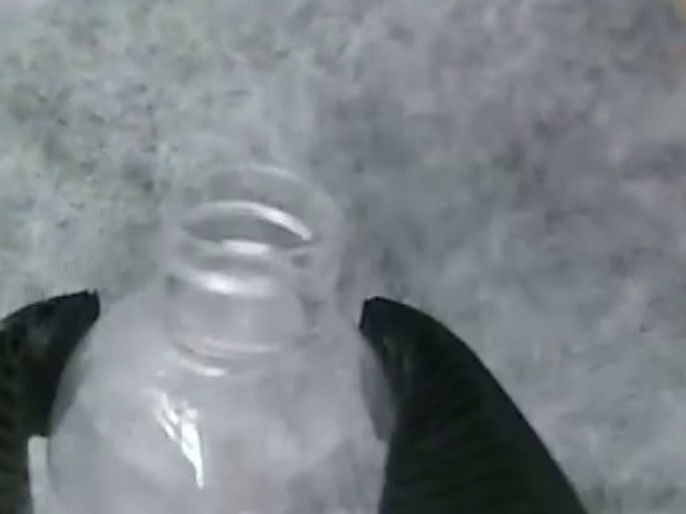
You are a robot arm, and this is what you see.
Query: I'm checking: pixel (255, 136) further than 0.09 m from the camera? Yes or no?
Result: Yes
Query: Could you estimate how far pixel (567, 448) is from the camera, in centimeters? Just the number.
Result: 15.5
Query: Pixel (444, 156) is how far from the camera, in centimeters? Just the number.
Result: 12.4
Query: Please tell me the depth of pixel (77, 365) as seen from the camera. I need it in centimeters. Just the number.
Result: 11.7
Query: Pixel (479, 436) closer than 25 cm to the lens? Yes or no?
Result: Yes
